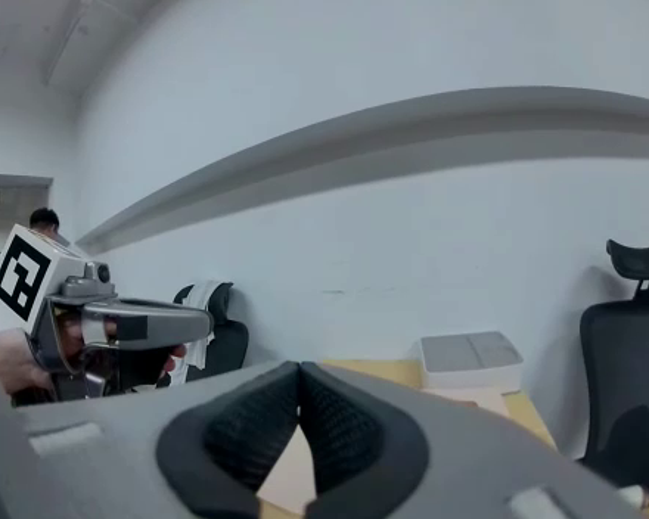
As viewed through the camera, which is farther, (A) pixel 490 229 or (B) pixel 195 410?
(A) pixel 490 229

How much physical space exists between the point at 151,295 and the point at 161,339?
1.404 m

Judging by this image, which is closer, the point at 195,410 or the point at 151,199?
the point at 195,410

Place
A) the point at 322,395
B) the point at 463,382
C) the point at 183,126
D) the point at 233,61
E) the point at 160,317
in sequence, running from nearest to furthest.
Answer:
the point at 322,395 → the point at 160,317 → the point at 463,382 → the point at 233,61 → the point at 183,126

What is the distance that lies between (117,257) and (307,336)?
1.611 meters

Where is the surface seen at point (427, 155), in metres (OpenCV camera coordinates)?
(0.335, -0.329, 0.652)

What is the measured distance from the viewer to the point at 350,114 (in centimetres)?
55.5

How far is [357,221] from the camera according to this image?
0.740 metres

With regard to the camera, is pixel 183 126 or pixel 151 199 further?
pixel 151 199

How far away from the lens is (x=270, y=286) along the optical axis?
868mm

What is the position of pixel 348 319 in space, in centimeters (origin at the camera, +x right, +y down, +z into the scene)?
(8.8, 21.2, 78.0)

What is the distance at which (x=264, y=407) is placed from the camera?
78 millimetres

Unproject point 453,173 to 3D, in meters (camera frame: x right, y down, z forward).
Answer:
(0.411, -0.266, 0.633)

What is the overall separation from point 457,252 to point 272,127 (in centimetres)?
69.9

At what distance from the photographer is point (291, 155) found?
0.782 meters

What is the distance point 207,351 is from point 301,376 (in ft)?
2.771

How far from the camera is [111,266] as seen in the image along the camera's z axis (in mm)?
1342

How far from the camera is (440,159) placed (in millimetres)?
640

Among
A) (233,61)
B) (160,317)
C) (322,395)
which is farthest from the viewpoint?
(233,61)

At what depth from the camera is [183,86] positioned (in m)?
0.736

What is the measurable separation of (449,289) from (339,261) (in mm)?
369

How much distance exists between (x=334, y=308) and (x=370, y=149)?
568mm

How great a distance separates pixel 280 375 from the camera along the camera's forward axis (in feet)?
0.310
